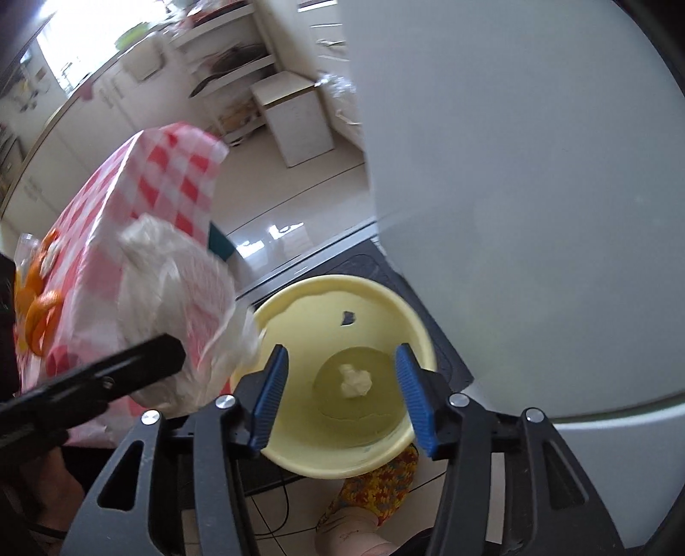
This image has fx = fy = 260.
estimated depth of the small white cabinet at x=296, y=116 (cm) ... 69
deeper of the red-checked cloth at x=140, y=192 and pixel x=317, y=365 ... pixel x=317, y=365
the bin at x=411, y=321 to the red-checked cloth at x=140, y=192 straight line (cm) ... 43
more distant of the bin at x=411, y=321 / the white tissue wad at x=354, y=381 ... white tissue wad
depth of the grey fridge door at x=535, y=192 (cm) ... 12
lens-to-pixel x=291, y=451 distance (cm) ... 25
